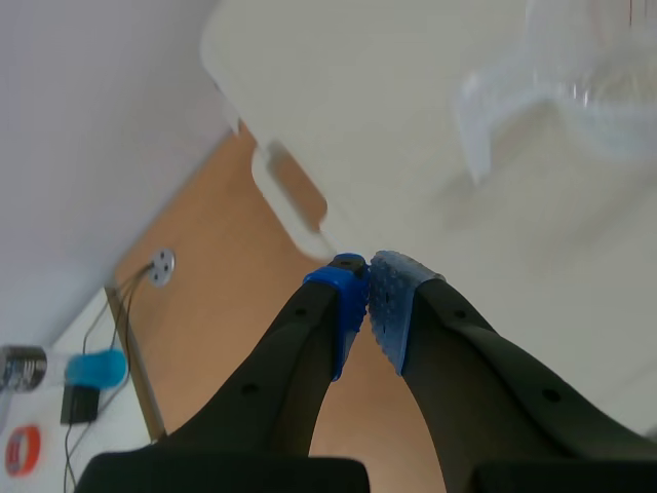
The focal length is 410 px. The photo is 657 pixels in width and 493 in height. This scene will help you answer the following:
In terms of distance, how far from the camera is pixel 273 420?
0.204 feet

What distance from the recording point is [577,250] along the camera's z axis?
0.737 feet

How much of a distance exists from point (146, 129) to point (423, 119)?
53.3 cm

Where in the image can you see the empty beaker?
(586, 91)

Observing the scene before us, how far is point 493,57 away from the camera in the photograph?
11.00 inches

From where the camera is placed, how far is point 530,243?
0.779ft

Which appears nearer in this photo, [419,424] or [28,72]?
[419,424]

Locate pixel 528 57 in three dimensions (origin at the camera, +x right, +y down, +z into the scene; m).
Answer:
(0.131, -0.132, 0.266)

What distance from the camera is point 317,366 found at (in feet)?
0.305

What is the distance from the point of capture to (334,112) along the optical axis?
0.340 m

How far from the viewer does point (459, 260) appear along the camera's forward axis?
256 mm

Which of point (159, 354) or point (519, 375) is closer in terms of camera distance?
point (519, 375)

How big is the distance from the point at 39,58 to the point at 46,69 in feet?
0.051

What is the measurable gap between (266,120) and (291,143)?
0.044 meters

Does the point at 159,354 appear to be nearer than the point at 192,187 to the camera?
Yes

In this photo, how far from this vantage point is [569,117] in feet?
0.797

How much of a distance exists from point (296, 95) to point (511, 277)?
0.816 feet

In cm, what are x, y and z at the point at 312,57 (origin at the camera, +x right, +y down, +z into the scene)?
(-1.8, -18.2, 37.0)
